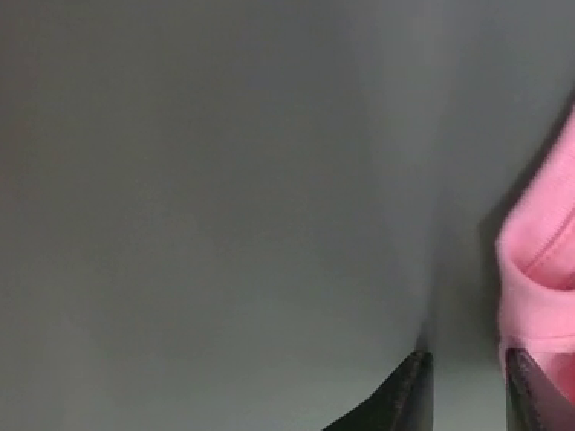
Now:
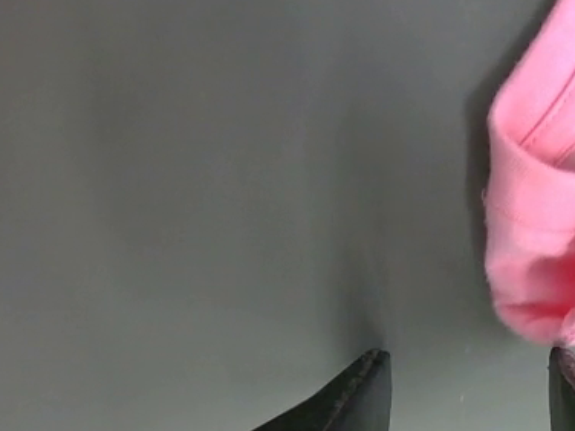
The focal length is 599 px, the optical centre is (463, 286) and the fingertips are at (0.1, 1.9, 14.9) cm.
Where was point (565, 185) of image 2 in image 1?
[573, 301]
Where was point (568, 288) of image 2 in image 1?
out of view
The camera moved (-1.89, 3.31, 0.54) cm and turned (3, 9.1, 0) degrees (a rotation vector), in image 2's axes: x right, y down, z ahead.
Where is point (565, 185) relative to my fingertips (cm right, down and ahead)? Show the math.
In image 1: (573, 301)
Lens distortion: small
With the camera's turn undone = (573, 301) rotated by (-3, -9.1, 0) degrees = (477, 332)
Disparity in y = 332 - 185 = 147 px
Pixels from centre = 332 - 286 = 46 px
Depth = (focal length · move down - pixels from centre · move ahead) / disparity = (599 · 3.31 - 46 · 0.54) / 147 = (1982.69 - 24.84) / 147 = 1957.85 / 147 = 13.3 cm
Right of the camera = (x - centre x) · depth / focal length = (565 - 463) · 13.3 / 599 = 2.3 cm
Down from the camera = (y - centre y) · depth / focal length = (185 - 286) · 13.3 / 599 = -2.2 cm
From the fingertips = (right, down, depth) - fingertips = (2.3, -2.2, 13.3) - (0.1, 1.9, 14.9) = (2.2, -4.1, -1.6) cm
Between the fingers? no
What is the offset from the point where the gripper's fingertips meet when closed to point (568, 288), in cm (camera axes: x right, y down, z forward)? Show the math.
In image 1: out of view, so can't triangulate
Depth ≈ 14.7 cm
Right of the camera = (x - centre x) · depth / focal length = (568 - 463) · 14.7 / 599 = 2.6 cm
Down from the camera = (y - centre y) · depth / focal length = (288 - 286) · 14.7 / 599 = 0.0 cm
From the fingertips = (right, down, depth) - fingertips = (2.6, 0.0, 14.7) - (0.1, 1.9, 14.9) = (2.5, -1.9, -0.2) cm
Between the fingers? maybe
